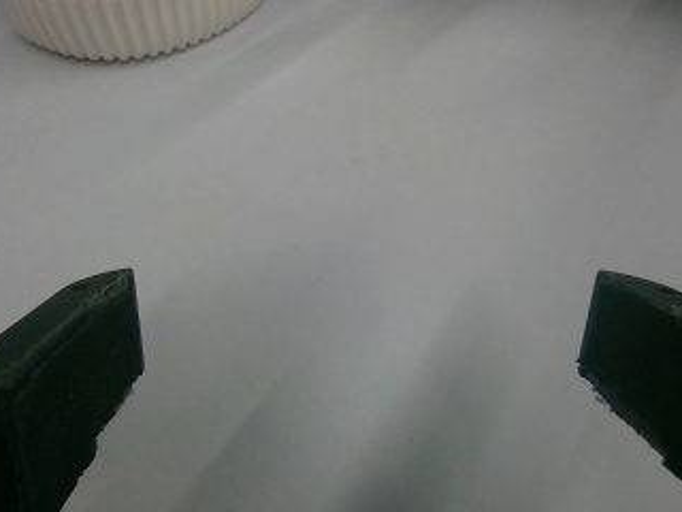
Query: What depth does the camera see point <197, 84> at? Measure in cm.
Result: 21.8cm.
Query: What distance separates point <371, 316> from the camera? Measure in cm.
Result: 15.2cm.
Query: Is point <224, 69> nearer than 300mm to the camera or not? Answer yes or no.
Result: Yes.
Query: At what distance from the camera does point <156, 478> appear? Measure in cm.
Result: 11.9cm.
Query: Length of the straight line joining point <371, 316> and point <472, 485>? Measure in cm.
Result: 5.6cm.
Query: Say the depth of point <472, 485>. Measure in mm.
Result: 125mm.
